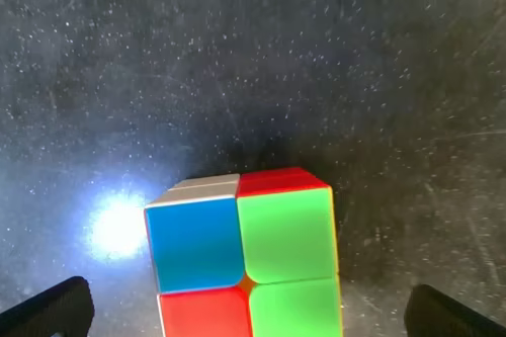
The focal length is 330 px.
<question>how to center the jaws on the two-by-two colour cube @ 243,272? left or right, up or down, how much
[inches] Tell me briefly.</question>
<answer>Just 0.1 inches to the left and 0.5 inches up.</answer>
